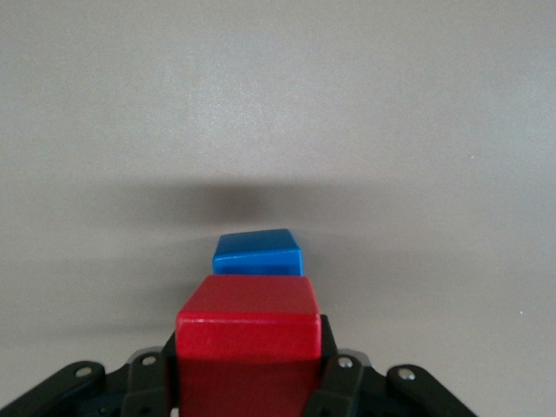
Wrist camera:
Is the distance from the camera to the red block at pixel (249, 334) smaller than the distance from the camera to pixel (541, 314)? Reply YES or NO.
YES.

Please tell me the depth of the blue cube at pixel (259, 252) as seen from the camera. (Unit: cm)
19.0

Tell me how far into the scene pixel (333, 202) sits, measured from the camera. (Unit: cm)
23.3

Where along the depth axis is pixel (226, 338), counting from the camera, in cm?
12.0

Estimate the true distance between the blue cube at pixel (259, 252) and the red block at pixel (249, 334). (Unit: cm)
7.2

